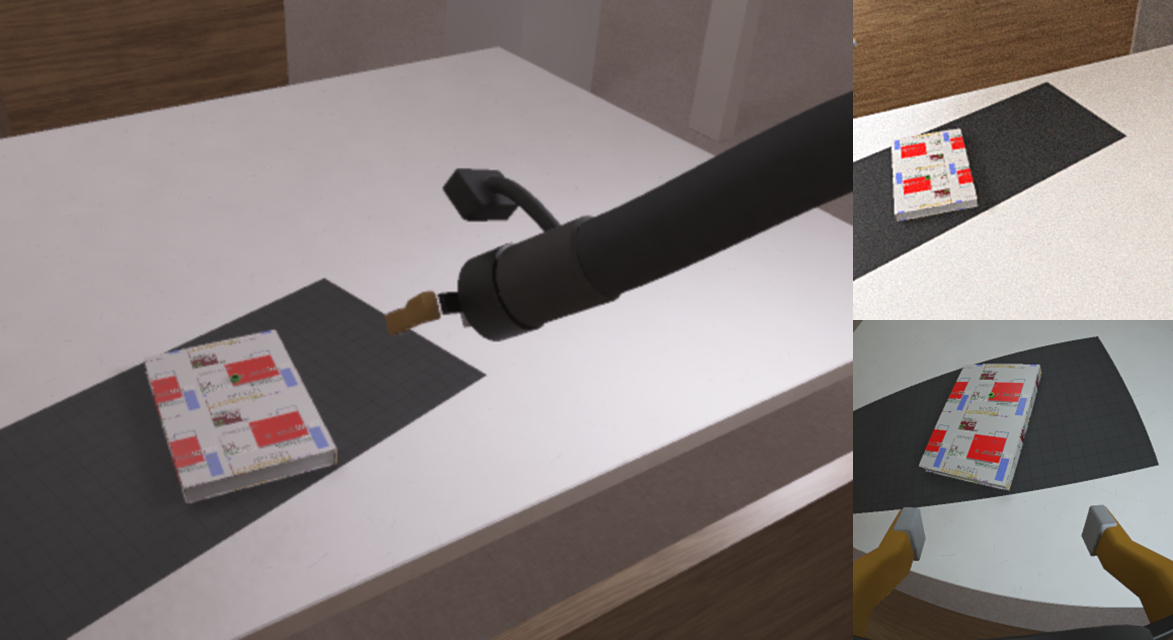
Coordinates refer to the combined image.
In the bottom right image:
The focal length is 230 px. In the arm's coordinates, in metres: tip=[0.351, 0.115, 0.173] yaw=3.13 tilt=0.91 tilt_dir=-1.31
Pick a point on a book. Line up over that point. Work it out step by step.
Book: pixel (984, 424)
Going straight down, the gripper lands at: (1044, 547)
Error right in the picture ~ -0.077 m
Error up in the picture ~ 0.190 m
Picture right, in the arm's axes = (cos(yaw), sin(yaw)) = (cos(3.13), sin(3.13)) = (-1.000, 0.012)
Picture up, in the arm's axes = (-sin(yaw), cos(yaw)) = (-0.012, -1.000)
Move = error right * picture right + error up * picture up = -0.077 * (-1.000, 0.012) + 0.190 * (-0.012, -1.000) = (0.075, -0.191) m
Target = tip + move = (0.351, 0.115) + (0.075, -0.191) = (0.426, -0.076) m
Length of the move = sqrt(0.075**2 + (-0.191)**2) = 0.205 m
Lined up already (within 0.02 m)? 0.205 >= 0.02, so no
